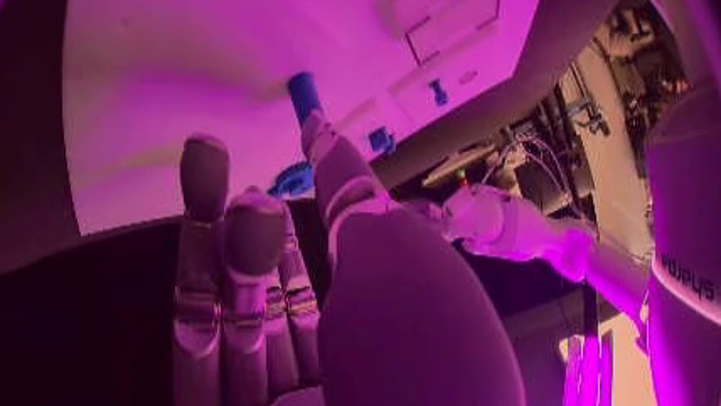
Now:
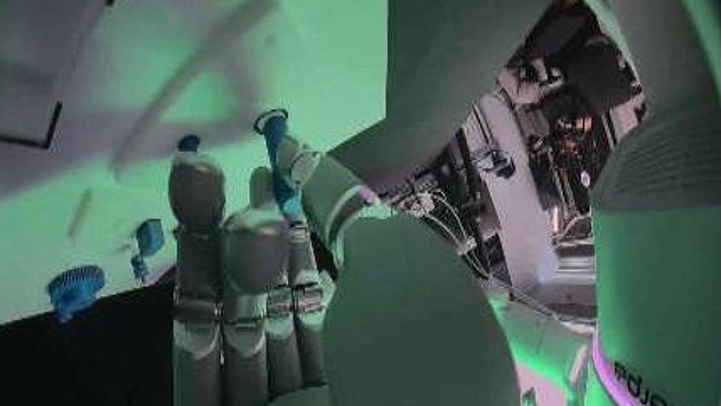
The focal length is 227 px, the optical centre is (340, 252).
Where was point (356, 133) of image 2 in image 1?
[493, 85]
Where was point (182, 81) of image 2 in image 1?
[450, 52]
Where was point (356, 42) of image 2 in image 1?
[512, 39]
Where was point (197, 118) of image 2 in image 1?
[444, 69]
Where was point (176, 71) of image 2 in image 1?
[450, 47]
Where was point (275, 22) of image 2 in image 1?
[488, 32]
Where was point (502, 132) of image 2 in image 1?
[597, 85]
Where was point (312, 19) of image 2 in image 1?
[500, 30]
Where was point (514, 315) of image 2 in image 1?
[600, 250]
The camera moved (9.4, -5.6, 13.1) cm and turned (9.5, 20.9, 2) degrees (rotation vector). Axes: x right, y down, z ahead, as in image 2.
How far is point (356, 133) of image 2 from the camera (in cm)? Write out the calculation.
Same point in image 1: (493, 85)
Lens distortion: too large to triangulate
Estimated depth ~ 22.8 cm
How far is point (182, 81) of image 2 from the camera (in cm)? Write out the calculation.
Same point in image 1: (450, 52)
Lens distortion: too large to triangulate
Estimated depth ~ 7.4 cm
